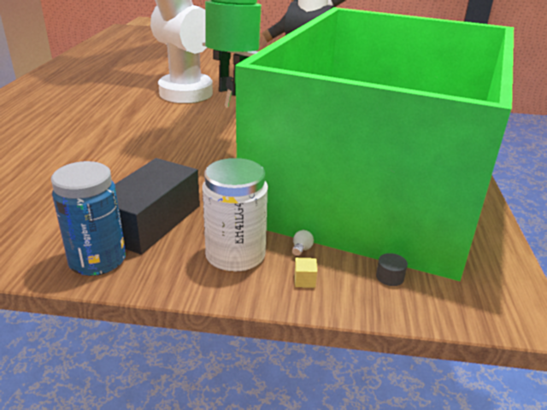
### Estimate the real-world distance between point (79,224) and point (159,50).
99.2 cm

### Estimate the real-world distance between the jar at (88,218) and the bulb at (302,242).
25.5 cm

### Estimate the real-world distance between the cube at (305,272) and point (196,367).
120.6 cm

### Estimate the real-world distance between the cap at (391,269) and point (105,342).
141.0 cm

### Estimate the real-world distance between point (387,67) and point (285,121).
39.3 cm

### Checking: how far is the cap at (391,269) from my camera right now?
58.8 cm

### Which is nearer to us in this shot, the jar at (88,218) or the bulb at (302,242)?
the jar

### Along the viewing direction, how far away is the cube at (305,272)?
58.0 cm

